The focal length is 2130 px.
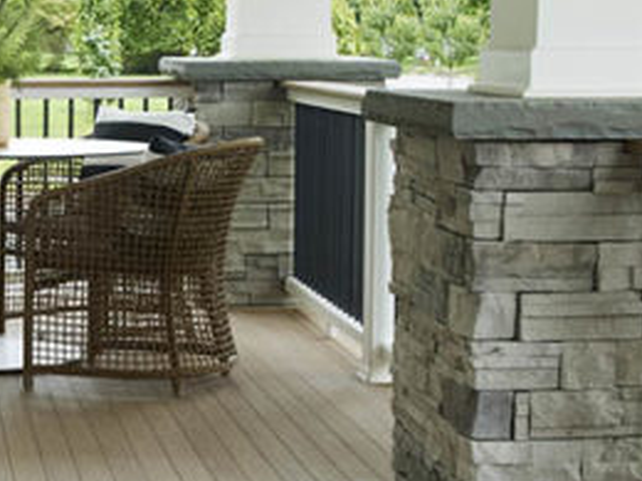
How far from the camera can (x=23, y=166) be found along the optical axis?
662 centimetres

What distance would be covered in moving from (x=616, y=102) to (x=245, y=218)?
4.11 m

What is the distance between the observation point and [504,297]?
3.98 m

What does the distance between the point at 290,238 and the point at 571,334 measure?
405 centimetres

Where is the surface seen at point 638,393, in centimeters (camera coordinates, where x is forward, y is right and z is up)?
(409, 58, -29)

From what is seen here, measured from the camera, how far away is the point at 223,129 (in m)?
7.87

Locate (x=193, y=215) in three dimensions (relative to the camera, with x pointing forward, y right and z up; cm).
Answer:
(598, -35, 7)

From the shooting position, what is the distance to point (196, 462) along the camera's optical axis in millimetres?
5108

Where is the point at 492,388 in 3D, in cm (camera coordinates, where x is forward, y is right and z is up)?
(399, 31, -27)

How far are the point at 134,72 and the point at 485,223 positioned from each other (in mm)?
16017

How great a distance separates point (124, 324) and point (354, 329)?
39.1 inches

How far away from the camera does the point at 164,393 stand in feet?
20.0

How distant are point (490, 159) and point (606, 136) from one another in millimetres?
207

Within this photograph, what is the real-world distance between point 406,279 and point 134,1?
15249 millimetres

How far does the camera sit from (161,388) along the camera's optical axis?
6174 mm

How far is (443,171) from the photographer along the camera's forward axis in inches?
165

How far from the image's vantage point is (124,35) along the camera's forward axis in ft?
64.8

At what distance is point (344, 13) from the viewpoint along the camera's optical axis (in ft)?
56.3
